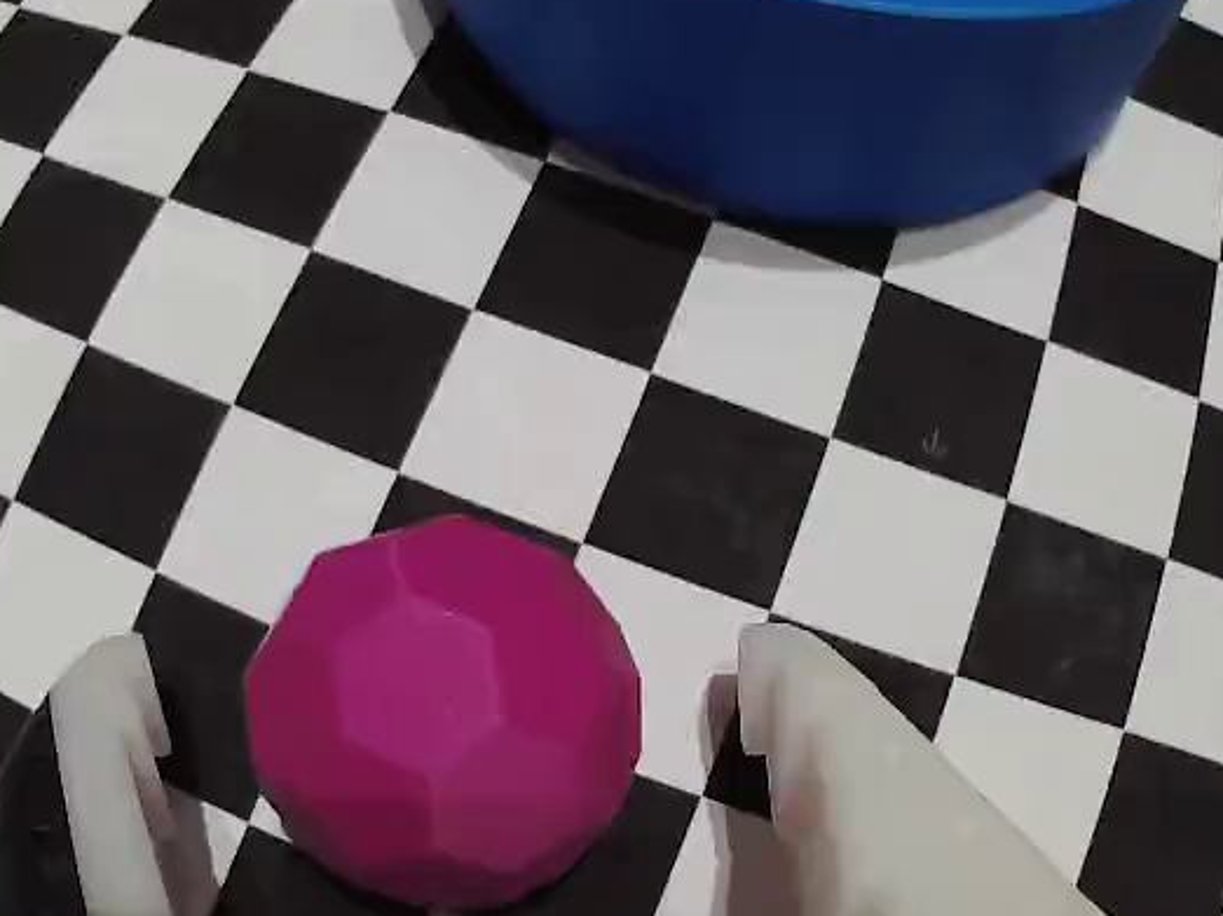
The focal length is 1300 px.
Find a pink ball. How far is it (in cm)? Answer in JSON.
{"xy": [446, 685], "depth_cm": 9.3}
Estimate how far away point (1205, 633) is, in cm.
12.9
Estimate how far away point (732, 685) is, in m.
0.126
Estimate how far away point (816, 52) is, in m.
0.113
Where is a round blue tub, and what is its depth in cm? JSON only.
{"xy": [809, 55], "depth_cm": 11.3}
